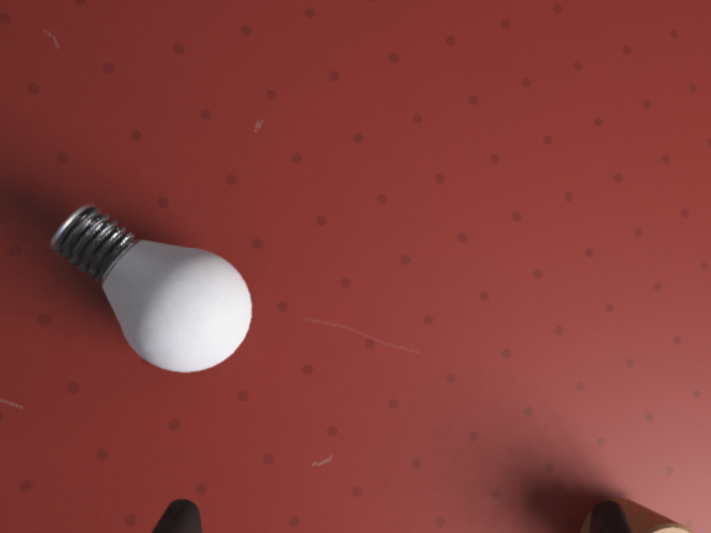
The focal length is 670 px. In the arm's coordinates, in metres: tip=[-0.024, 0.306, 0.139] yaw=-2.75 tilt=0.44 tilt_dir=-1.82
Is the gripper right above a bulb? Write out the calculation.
Bulb: at (161, 291)
Spot straight below the gripper: (345, 447)
Offset right in the picture ≈ -0.052 m
Offset up in the picture ≈ 0.049 m
Picture right, in the arm's axes = (cos(yaw), sin(yaw)) = (cos(-2.75), sin(-2.75)) = (-0.924, -0.382)
Picture up, in the arm's axes = (-sin(yaw), cos(yaw)) = (0.382, -0.924)
Move = offset right * picture right + offset up * picture up = -0.052 * (-0.924, -0.382) + 0.049 * (0.382, -0.924) = (0.067, -0.025) m
Goal = tip + move = (-0.024, 0.306) + (0.067, -0.025) = (0.043, 0.281) m
Length of the move = sqrt(0.067^2 + (-0.025)^2) = 0.072 m
Lined up (within 0.02 m)? 0.072 >= 0.02, so no
